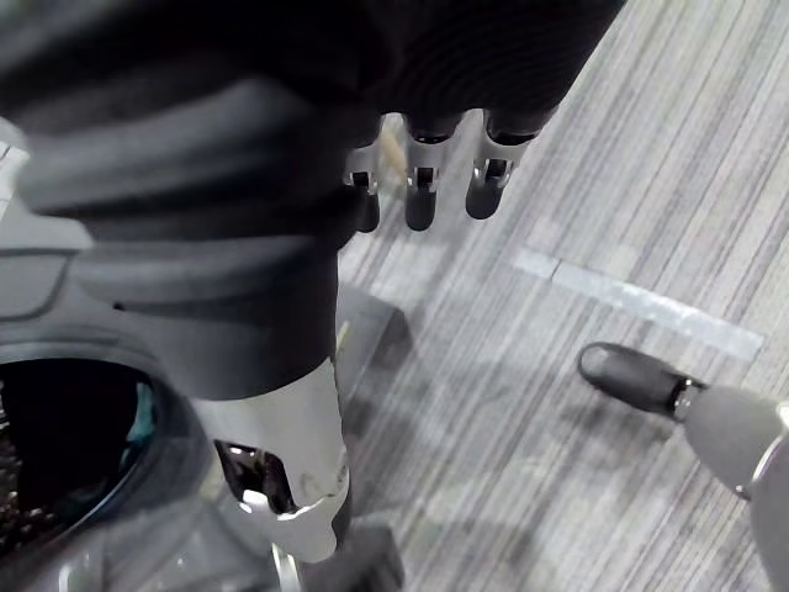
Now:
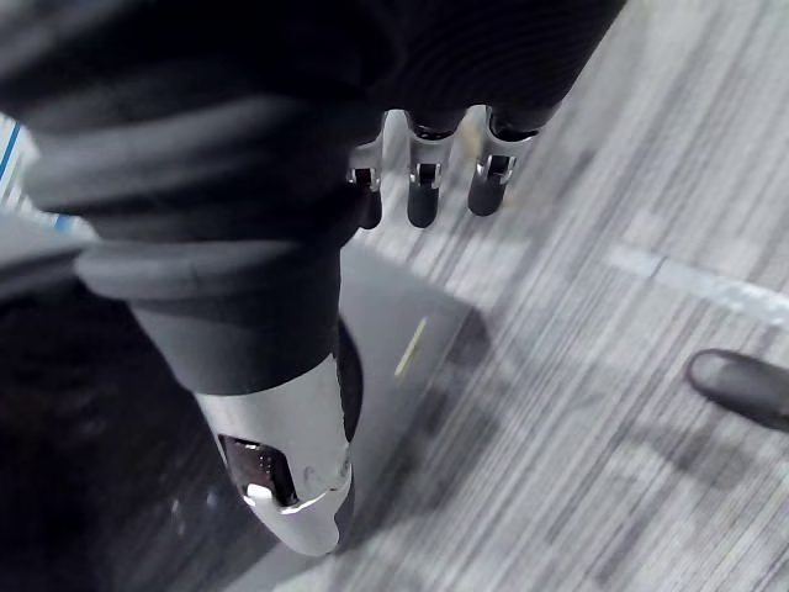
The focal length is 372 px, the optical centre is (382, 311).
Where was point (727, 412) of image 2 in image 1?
[611, 399]
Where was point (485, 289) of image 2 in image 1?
[407, 290]
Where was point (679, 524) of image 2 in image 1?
[576, 502]
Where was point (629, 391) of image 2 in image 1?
[532, 384]
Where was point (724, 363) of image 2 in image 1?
[608, 354]
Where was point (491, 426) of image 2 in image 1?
[413, 423]
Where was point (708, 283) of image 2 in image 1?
[595, 283]
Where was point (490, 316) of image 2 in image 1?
[412, 317]
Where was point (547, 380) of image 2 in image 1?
[463, 376]
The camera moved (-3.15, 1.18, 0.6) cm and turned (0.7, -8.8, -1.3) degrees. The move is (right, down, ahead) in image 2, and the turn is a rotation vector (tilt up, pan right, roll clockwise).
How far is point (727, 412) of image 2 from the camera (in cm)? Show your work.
In image 1: (611, 399)
Lens distortion: small
Corrected for the turn = (611, 399) rotated by (-0.7, 8.8, 1.3) degrees = (697, 421)
Shift in x = 697 - 727 = -30 px
Pixels from centre = 697 - 382 = 315 px
Depth = (focal length · move right - pixels from centre · move ahead) / shift = (372 · (-3.15) - 315 · 0.6) / (-30) = (-1171.8 - 189) / (-30) = -1360.8 / (-30) = 45.4 cm
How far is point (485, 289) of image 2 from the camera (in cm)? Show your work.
In image 1: (407, 290)
Lens distortion: small
Corrected for the turn = (407, 290) rotated by (-0.7, 8.8, 1.3) degrees = (466, 295)
Shift in x = 466 - 485 = -19 px
Pixels from centre = 466 - 382 = 84 px
Depth = (focal length · move right - pixels from centre · move ahead) / shift = (372 · (-3.15) - 84 · 0.6) / (-19) = (-1171.8 - 50.4) / (-19) = -1222.2 / (-19) = 64.3 cm
